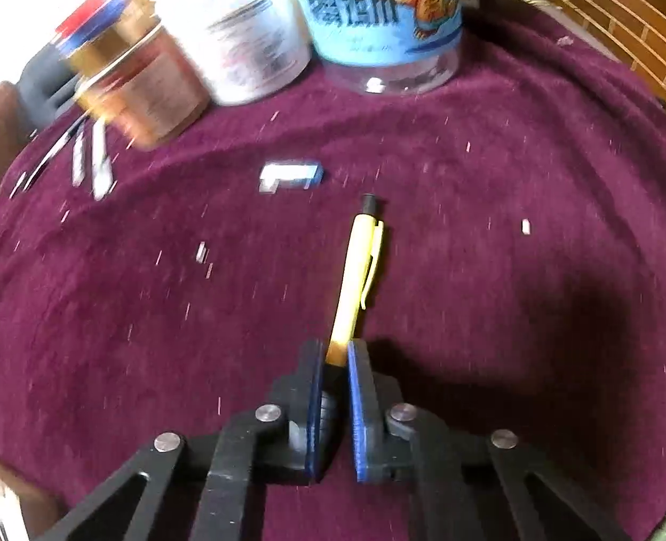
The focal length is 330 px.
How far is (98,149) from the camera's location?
0.25 m

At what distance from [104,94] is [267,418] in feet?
0.76

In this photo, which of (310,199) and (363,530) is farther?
(310,199)

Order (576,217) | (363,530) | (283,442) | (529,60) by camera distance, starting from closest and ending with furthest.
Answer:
(283,442) < (363,530) < (576,217) < (529,60)

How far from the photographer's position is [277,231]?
16.1cm

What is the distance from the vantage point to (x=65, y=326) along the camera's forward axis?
17.5 cm

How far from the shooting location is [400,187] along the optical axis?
6.11 inches

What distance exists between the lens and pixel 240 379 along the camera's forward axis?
137 millimetres

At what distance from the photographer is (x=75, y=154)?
0.26 m

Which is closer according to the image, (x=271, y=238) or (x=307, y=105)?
(x=271, y=238)

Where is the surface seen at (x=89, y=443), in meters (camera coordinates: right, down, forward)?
(-0.148, 0.106, 0.138)

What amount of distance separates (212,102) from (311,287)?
0.578 feet

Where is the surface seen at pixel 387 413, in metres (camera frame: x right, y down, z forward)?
(0.014, 0.038, 0.080)

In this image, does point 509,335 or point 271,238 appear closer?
point 509,335

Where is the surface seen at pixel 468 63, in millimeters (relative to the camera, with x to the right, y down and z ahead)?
(89, -135, 171)

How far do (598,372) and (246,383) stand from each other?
6.13 inches

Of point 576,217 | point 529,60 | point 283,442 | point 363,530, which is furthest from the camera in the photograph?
point 529,60

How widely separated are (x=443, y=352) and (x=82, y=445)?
215 millimetres

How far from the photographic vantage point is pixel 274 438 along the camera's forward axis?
0.243 ft

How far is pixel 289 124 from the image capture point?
189mm

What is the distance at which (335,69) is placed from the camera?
183mm

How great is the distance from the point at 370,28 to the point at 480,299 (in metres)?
0.14

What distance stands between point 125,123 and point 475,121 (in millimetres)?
240
